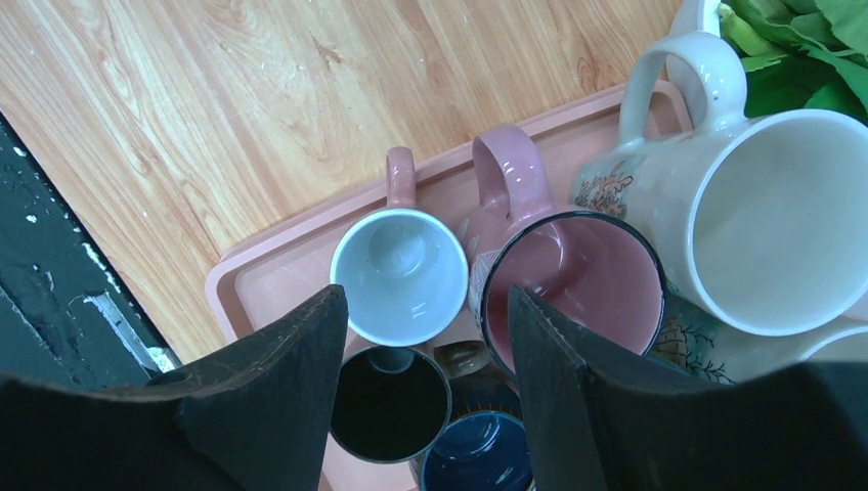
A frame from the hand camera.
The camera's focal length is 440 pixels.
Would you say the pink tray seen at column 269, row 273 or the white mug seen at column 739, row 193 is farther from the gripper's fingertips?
white mug
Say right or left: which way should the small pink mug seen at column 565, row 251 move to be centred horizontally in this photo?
left
